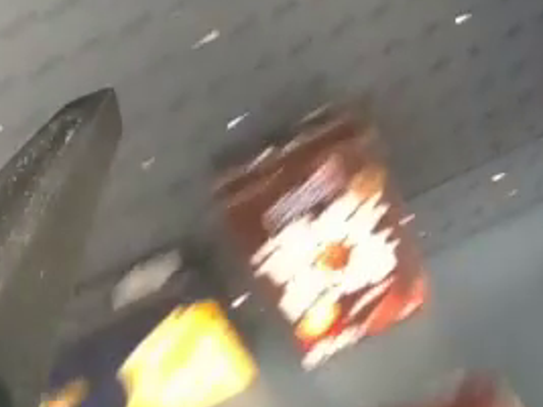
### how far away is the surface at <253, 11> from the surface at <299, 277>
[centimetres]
15.6 centimeters

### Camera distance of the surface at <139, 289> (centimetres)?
39.8 centimeters

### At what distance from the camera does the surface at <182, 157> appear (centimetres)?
39.5 centimeters

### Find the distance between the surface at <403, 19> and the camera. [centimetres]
37.6 centimeters

